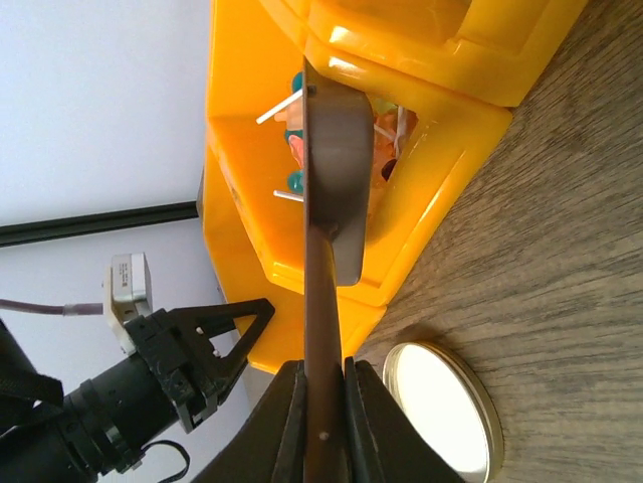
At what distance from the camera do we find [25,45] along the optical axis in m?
0.41

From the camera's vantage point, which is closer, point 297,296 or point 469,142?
point 469,142

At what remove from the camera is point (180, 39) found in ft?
1.55

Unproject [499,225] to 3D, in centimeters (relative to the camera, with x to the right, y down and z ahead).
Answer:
(8.0, -0.7, 17.3)

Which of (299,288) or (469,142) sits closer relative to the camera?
(469,142)

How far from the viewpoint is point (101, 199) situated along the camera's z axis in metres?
0.73

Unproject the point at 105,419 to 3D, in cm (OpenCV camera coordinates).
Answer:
(-13.1, 10.9, 23.9)

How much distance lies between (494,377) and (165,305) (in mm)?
695

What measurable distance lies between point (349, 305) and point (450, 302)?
0.178 feet

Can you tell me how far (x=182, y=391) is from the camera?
24.5cm

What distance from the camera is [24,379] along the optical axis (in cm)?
22.2

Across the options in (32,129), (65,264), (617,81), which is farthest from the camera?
(65,264)

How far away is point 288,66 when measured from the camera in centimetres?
26.1

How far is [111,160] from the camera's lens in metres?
0.63

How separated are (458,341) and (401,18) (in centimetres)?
15.8

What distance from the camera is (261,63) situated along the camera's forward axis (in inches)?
10.07

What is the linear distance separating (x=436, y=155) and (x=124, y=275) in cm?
24.3
